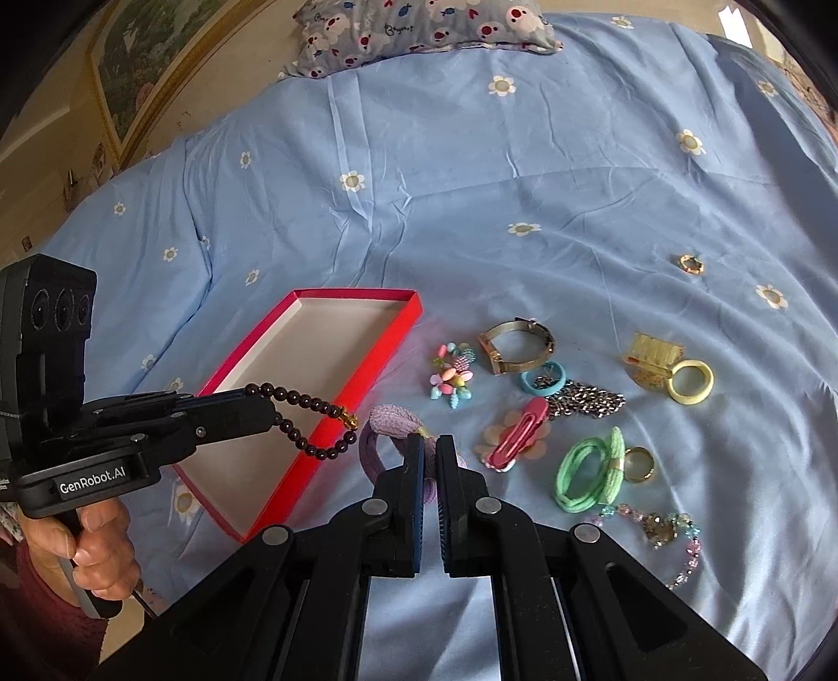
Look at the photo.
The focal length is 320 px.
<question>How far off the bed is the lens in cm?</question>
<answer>about 18.4 centimeters</answer>
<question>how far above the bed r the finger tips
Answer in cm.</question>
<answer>about 7.3 centimeters</answer>
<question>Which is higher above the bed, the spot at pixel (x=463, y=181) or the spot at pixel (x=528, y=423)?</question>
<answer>the spot at pixel (x=463, y=181)</answer>
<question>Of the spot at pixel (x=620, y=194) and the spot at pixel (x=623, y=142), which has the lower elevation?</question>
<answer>the spot at pixel (x=620, y=194)</answer>
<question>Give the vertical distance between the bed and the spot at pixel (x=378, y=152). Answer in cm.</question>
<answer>about 13.9 centimeters</answer>
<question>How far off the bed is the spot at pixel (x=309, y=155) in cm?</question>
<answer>about 19.0 centimeters</answer>
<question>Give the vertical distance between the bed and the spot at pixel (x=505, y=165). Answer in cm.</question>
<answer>about 6.4 centimeters</answer>
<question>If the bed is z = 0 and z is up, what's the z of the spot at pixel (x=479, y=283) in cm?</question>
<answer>about 0.0 centimeters</answer>
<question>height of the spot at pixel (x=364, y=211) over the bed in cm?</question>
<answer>about 4.9 centimeters</answer>
